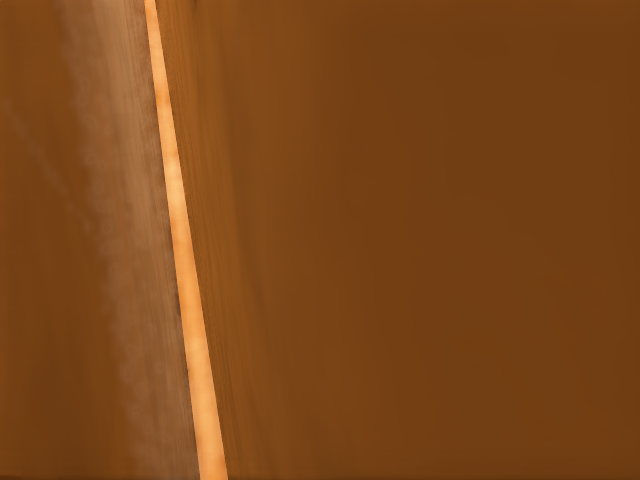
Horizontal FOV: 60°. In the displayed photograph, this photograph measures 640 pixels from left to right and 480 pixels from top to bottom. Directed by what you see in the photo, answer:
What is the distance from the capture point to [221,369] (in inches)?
39.09

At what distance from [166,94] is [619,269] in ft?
11.39

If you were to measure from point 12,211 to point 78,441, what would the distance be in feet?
0.28

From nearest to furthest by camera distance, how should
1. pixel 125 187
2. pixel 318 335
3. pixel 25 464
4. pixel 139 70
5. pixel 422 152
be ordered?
pixel 422 152, pixel 25 464, pixel 318 335, pixel 125 187, pixel 139 70

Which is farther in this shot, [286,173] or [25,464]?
[286,173]

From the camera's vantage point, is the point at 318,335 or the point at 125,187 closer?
the point at 318,335

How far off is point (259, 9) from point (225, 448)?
1443mm

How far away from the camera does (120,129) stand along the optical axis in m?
0.53

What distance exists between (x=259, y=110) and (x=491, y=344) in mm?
170

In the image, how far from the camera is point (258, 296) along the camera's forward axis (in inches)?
12.08

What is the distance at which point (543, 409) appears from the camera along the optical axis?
62mm

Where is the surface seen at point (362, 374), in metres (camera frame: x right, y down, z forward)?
(0.010, 0.032, 0.129)

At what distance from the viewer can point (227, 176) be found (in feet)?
1.28

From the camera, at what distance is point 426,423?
0.313 ft

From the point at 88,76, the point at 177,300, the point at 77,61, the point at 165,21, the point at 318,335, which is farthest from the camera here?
the point at 177,300

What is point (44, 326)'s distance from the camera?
0.546 feet

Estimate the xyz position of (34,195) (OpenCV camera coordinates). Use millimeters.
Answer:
(-91, -14, 176)

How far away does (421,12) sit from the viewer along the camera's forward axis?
77mm

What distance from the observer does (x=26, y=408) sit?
0.457ft

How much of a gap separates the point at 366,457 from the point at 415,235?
0.234 ft

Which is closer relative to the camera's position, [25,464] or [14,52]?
[25,464]

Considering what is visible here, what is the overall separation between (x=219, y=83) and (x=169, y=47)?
1.37 m

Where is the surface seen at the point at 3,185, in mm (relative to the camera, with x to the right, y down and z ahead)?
(-83, -14, 145)
